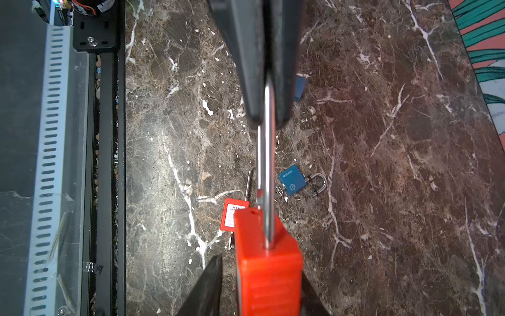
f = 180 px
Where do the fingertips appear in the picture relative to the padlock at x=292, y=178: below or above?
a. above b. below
b
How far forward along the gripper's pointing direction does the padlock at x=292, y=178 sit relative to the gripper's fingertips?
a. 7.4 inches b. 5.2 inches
a
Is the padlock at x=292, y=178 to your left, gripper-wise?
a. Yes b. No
b
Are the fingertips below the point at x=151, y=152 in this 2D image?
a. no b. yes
b
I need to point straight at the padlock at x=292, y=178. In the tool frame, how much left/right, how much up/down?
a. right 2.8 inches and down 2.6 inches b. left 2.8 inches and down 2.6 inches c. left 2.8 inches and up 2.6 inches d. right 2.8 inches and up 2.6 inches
a
